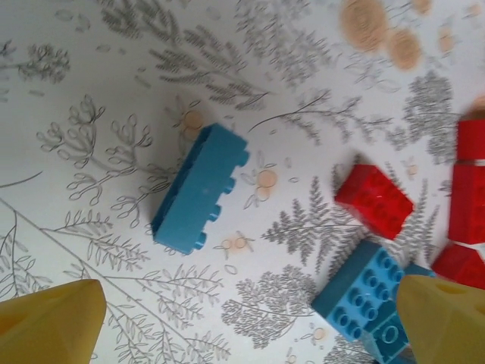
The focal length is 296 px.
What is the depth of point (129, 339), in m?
0.17
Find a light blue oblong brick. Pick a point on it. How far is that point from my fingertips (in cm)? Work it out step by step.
Where the fingertips would meet: at (250, 290), depth ≈ 9.4 cm
Light blue oblong brick: at (201, 190), depth ≈ 14.2 cm
Forward = object depth - fingertip depth = 14.2 - 9.4 = 4.8 cm
Right of the fingertips ≈ -2.3 cm
Down from the fingertips ≈ -3.1 cm
Total distance = sqrt(forward^2 + right^2 + down^2) = sqrt(4.8^2 + (-2.3)^2 + (-3.1)^2) = 6.2 cm
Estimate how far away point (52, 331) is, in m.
0.07
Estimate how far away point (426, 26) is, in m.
0.22
